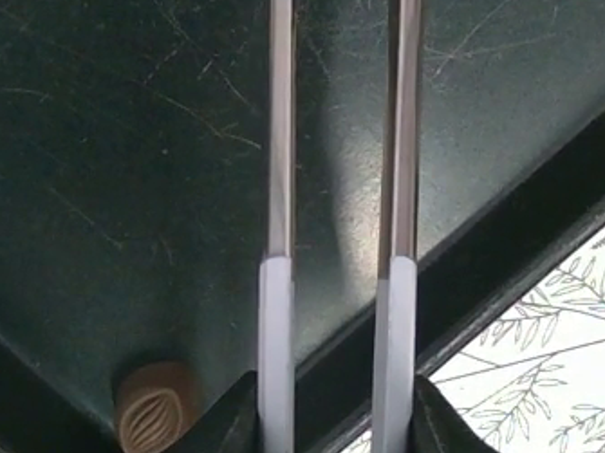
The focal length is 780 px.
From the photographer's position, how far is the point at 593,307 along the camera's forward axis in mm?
215

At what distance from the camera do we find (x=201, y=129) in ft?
0.654

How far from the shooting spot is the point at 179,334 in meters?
0.209

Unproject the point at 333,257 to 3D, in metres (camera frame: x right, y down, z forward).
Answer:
(0.008, 0.009, 0.207)

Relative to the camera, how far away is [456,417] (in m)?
0.116

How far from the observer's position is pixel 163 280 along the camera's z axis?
0.676ft

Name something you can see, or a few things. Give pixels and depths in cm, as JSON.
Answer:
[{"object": "dark tray", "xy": [31, 172], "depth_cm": 19.9}]

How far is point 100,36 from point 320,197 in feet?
0.218

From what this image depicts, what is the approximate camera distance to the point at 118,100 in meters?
0.197

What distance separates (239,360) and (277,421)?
0.292 ft

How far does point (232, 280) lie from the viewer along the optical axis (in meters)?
0.207

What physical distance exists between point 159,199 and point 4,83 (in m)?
0.046

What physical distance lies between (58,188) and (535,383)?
0.141 m

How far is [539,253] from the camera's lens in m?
0.187

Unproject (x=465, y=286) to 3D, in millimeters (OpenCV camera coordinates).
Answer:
(42, 15, 196)
